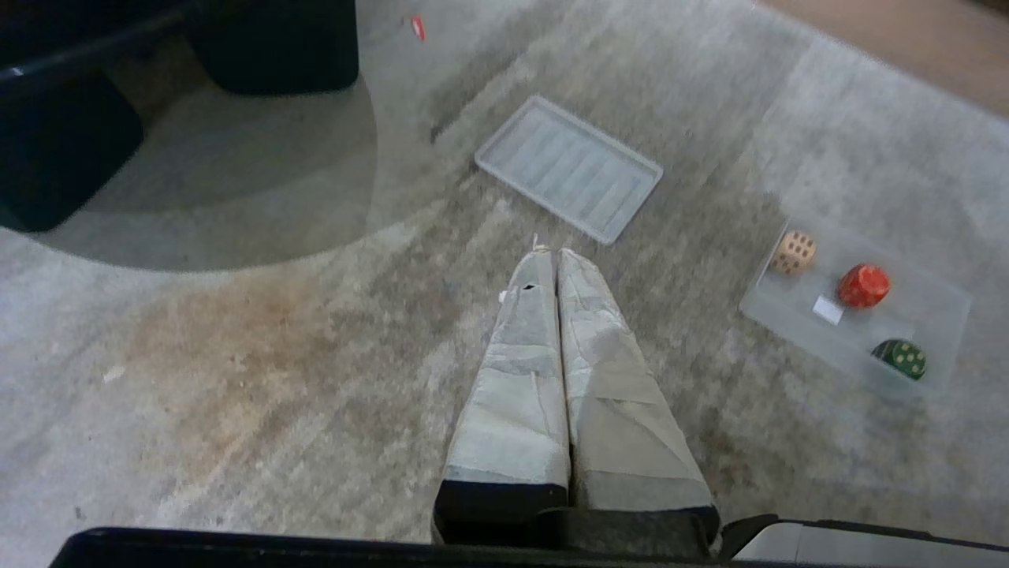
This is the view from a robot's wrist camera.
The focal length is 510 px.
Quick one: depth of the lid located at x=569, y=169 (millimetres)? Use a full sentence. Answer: In camera coordinates, the lid located at x=569, y=169 has a depth of 865 millimetres.
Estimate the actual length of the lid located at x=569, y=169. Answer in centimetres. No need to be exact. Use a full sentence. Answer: A ruler laid along the lid located at x=569, y=169 would read about 28 centimetres.
